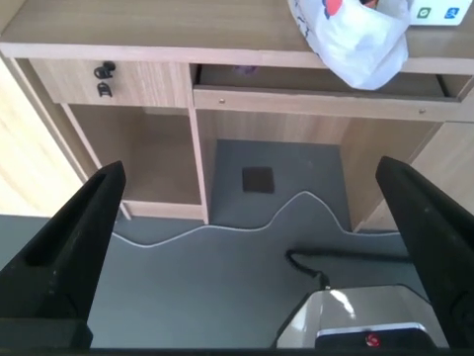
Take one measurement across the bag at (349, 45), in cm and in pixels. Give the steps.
True span ~ 14.4 cm
Edges: (309, 45), (407, 45)
Span in pixels = 407 - 309 = 98 px
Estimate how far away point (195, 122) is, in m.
0.700
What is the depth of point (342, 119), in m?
1.166
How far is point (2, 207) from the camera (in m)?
1.052
